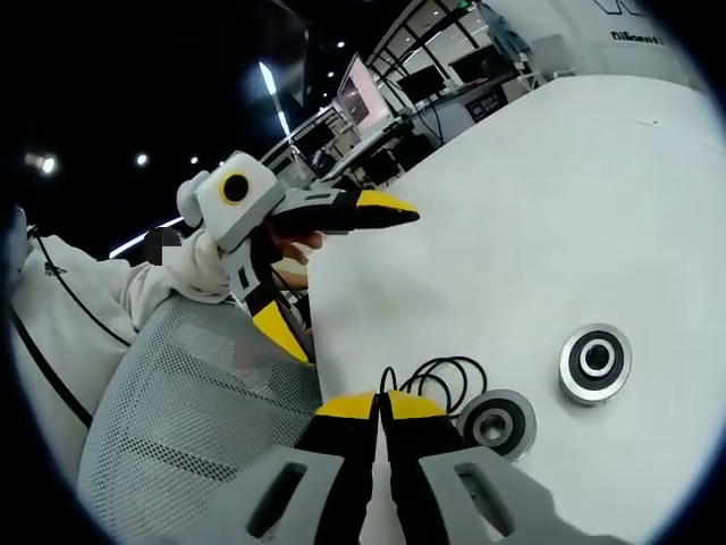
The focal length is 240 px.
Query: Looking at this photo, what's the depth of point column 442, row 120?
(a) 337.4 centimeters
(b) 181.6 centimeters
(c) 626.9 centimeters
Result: (b)
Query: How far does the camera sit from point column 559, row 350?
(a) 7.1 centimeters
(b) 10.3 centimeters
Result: (b)
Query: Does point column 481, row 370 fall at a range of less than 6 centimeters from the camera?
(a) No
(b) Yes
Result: (a)
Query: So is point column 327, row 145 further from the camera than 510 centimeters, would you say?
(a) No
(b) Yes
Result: (a)
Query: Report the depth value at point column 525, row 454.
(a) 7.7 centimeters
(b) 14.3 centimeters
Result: (a)
